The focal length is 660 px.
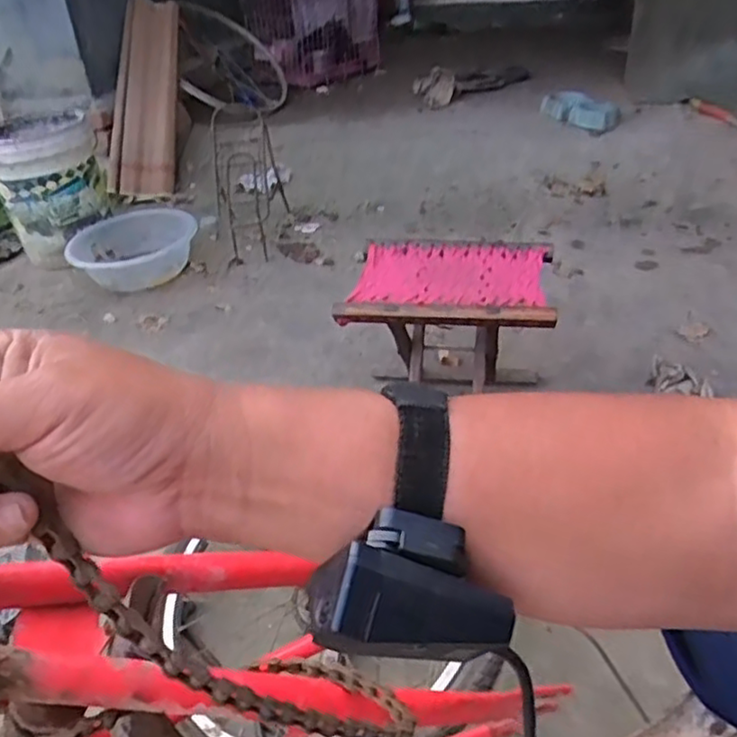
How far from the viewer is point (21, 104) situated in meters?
2.29

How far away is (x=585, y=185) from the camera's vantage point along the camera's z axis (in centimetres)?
183.3

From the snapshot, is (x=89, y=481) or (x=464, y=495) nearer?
(x=89, y=481)

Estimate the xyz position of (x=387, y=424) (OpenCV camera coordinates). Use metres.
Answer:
(0.008, 0.022, 0.260)

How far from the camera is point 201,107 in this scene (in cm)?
240.1

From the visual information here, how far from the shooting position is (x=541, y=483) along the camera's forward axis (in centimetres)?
25.0

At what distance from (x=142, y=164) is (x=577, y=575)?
92.63 inches

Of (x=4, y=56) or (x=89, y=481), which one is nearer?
(x=89, y=481)

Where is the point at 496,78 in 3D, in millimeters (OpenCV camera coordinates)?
(522, -1177, 2696)

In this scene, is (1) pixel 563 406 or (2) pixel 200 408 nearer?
(2) pixel 200 408

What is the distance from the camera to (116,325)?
1585 millimetres

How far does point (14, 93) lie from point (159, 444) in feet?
8.24

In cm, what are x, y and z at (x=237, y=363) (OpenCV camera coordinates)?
(-27.3, -1.0, 138.3)

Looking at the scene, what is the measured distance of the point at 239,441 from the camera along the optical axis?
0.25m

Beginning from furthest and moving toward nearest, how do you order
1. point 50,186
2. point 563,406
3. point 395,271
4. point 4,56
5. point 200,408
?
point 4,56 → point 50,186 → point 395,271 → point 563,406 → point 200,408

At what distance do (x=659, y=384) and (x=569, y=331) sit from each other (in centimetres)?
23.8

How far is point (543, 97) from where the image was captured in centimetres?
217.4

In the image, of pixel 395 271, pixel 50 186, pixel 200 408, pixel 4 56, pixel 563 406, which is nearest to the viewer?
pixel 200 408

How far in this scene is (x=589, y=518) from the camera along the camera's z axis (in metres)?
0.25

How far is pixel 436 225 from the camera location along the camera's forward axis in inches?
75.08

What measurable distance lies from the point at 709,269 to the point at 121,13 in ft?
6.77

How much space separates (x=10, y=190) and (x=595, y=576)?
1.90 metres
